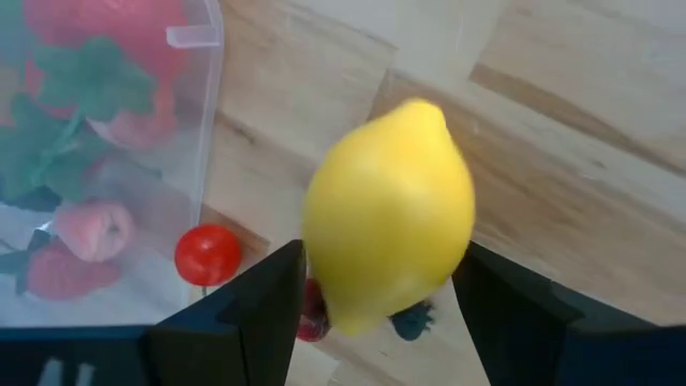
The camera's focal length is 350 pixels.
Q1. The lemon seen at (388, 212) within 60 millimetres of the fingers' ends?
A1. Yes

